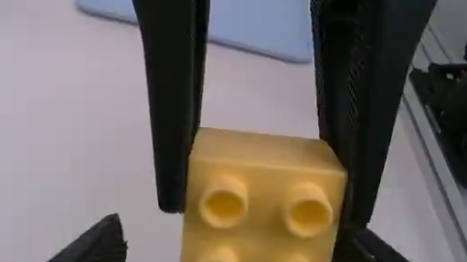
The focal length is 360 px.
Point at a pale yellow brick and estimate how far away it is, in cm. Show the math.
Position in the image: (264, 236)
Opposite edges: (183, 221), (335, 235)
Apparent span = √((335 − 183)² + (235 − 221)²) = 153 px
True span ≈ 3.1 cm
Distance = focal length × true span ÷ apparent span = 360 × 3.1 ÷ 153 = 7.3 cm
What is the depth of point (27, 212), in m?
0.311
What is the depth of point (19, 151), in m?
0.351
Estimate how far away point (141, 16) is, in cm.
6.7
